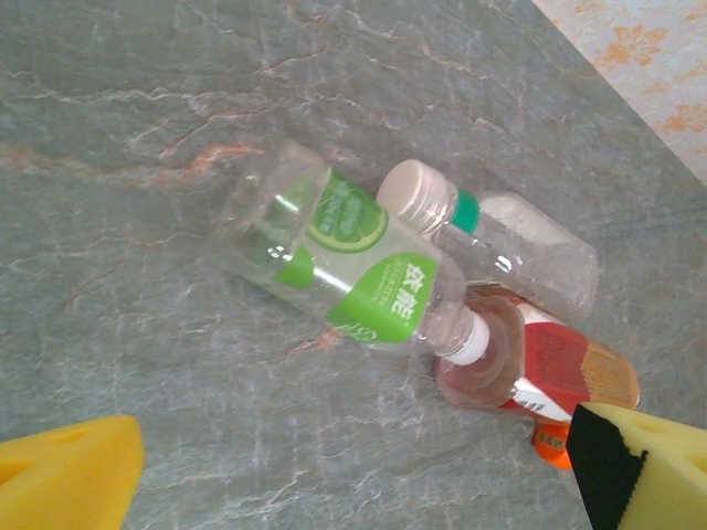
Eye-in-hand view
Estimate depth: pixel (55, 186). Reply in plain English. The estimated depth of pixel (55, 186) from the camera is 17.6 cm.
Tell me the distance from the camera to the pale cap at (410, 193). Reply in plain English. The camera is separated from the pale cap at (410, 193) by 22.9 cm.
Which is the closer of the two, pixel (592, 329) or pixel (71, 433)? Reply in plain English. Of pixel (71, 433) and pixel (592, 329), the one nearer the lens is pixel (71, 433).
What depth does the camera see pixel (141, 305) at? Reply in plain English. From the look of it, pixel (141, 305) is 19.0 cm from the camera.
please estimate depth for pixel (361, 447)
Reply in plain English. The range from the camera to pixel (361, 447) is 24.7 cm.
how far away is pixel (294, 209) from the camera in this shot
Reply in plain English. The estimated depth of pixel (294, 209) from the camera is 17.3 cm.
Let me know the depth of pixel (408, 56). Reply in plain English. In camera coordinates, pixel (408, 56) has a depth of 29.6 cm.
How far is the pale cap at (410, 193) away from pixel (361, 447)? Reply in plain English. The actual distance between the pale cap at (410, 193) and pixel (361, 447) is close to 14.5 cm.
